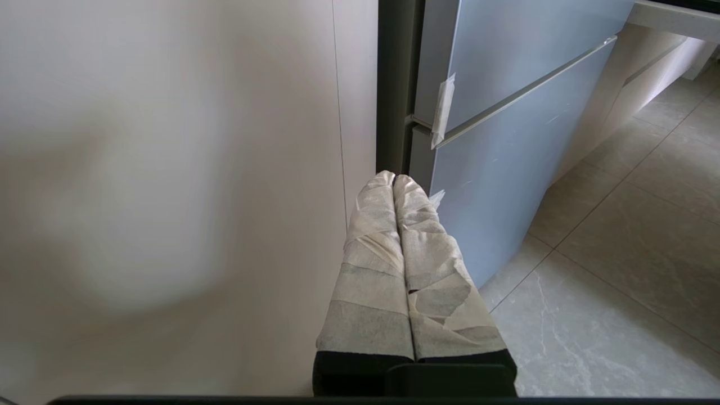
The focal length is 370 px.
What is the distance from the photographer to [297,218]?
52.4 centimetres

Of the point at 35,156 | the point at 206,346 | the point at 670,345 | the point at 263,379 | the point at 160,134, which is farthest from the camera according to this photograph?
the point at 670,345

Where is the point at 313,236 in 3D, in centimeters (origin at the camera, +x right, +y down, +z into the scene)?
(-7.3, 4.8, 57.3)

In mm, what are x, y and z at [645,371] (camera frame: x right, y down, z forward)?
(826, 483, 1067)

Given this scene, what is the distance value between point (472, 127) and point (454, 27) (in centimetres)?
18.4

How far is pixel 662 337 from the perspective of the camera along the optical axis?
1.131 m

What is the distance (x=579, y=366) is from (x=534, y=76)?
0.898 meters

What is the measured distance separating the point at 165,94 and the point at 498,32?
39.2 centimetres

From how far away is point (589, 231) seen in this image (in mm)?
1396

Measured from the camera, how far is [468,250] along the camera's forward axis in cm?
88.1

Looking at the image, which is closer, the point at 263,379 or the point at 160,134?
the point at 160,134

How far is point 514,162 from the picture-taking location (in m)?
0.762

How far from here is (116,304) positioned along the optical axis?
398 mm

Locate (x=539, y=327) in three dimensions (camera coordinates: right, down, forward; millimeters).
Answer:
(560, 384, 1153)

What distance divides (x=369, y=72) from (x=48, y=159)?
338 mm

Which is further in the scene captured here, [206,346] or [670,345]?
[670,345]

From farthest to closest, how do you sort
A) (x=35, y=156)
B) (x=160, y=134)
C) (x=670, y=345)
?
(x=670, y=345) → (x=160, y=134) → (x=35, y=156)

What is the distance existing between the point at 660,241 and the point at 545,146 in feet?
2.969

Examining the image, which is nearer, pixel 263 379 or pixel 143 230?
pixel 143 230

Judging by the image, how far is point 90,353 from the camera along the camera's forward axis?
410mm

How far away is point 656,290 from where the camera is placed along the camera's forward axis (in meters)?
1.235

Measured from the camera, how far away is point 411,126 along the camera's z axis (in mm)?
548

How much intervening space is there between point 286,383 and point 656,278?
126.9cm
